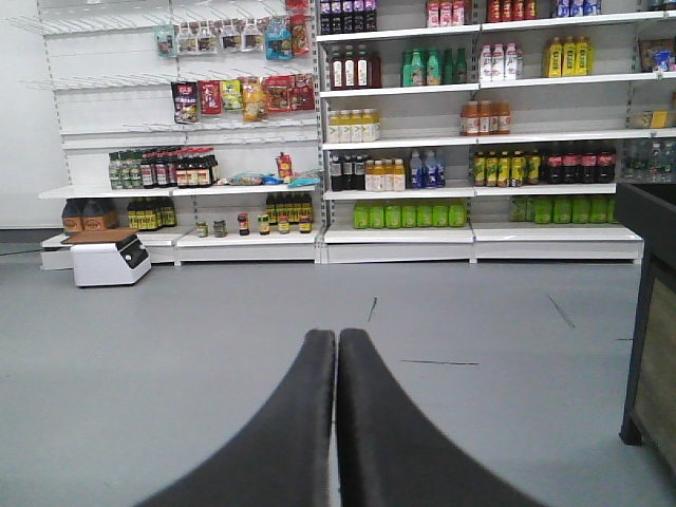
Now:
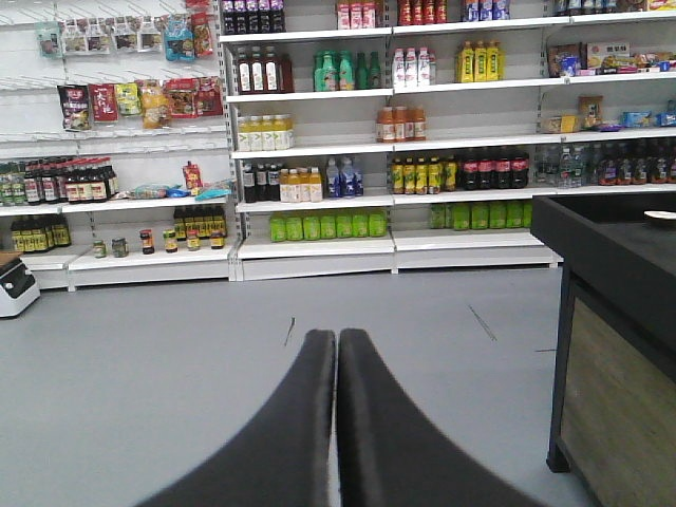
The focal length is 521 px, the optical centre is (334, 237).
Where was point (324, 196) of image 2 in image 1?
[407, 187]
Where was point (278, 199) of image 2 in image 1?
[363, 188]
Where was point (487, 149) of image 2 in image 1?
[573, 143]
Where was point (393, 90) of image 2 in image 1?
[479, 85]
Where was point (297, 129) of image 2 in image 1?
[383, 122]
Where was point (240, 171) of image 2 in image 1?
[327, 162]
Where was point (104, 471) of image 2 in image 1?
[218, 410]
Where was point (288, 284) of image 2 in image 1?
[370, 268]
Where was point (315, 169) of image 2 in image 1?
[399, 161]
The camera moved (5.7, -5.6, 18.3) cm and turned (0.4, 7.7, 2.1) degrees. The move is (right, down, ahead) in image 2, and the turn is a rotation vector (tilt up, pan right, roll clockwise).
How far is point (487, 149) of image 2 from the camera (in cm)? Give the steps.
Match in image 1: (573, 143)
Lens distortion: small
With the camera's turn undone = (573, 143) rotated by (-0.4, -7.7, -2.1) degrees = (489, 144)
Disparity in y = 144 - 149 = -5 px, too small to triangulate
Depth by eye ≈ 303.4 cm
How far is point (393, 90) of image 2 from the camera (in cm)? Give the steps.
Match in image 1: (479, 85)
Lens distortion: small
With the camera's turn undone = (479, 85) rotated by (-0.4, -7.7, -2.1) degrees = (400, 89)
Disparity in x = 400 - 393 = 7 px, too small to triangulate
Depth by eye ≈ 280.4 cm
